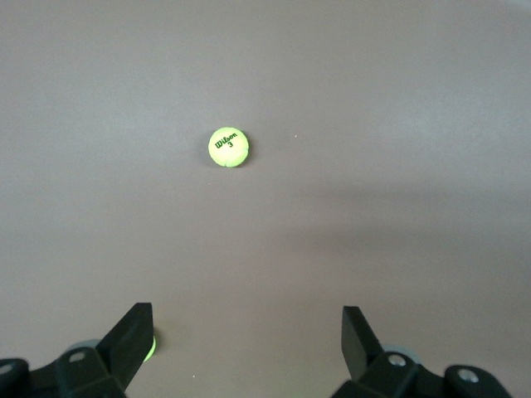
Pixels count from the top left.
### Which way to the ball at (229, 144) from the tool tip, left or right?
left

### Suppose you drive the end effector forward by 35 inches. Would you still come up short of the ball at (229, 144)? Return a boolean.
false

